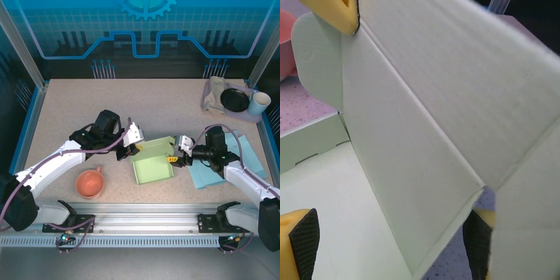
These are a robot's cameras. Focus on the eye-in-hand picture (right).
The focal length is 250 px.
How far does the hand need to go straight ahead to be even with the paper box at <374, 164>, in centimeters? 8.8
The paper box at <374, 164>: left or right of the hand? left
